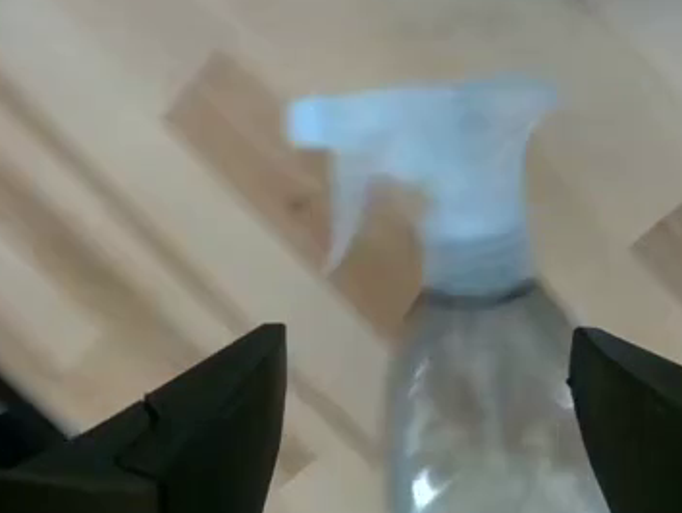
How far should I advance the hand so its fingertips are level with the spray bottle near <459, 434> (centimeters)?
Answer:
About 9.7 cm.
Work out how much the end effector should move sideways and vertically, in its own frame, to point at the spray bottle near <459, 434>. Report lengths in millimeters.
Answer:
It's 21 mm right and 92 mm down in the gripper's frame.
